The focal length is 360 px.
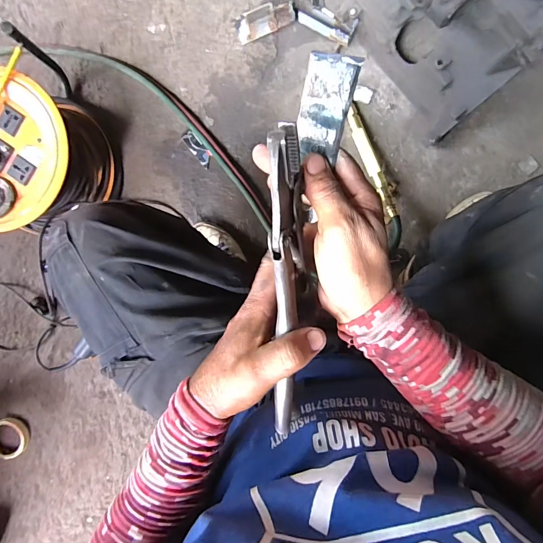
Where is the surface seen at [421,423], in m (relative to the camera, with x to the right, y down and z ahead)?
(0.129, 0.130, 0.298)

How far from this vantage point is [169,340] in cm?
39.5

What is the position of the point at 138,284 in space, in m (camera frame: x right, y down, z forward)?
(-0.140, 0.014, 0.385)

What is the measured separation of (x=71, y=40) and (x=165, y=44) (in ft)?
0.709

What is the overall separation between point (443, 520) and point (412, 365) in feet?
0.308

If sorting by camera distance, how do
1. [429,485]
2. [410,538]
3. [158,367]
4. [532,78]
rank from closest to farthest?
[410,538] → [429,485] → [158,367] → [532,78]

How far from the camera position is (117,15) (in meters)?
0.831

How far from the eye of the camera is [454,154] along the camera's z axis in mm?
780

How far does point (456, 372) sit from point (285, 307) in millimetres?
133

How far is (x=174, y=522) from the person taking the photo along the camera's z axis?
28.9 centimetres

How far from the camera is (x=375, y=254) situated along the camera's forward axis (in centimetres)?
24.0

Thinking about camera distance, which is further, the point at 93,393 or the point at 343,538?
the point at 93,393

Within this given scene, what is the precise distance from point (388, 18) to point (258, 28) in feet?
0.917

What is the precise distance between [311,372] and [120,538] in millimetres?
224

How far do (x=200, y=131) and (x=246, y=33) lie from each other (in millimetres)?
230

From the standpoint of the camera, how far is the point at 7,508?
0.944m

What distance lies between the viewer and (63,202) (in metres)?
0.739

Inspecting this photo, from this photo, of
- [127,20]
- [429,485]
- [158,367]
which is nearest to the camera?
[429,485]

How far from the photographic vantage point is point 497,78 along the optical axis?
631 millimetres

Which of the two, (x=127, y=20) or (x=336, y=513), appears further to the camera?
(x=127, y=20)

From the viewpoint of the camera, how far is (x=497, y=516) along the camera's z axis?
191 millimetres

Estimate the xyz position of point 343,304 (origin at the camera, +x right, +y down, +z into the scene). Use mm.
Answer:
(52, 24, 256)
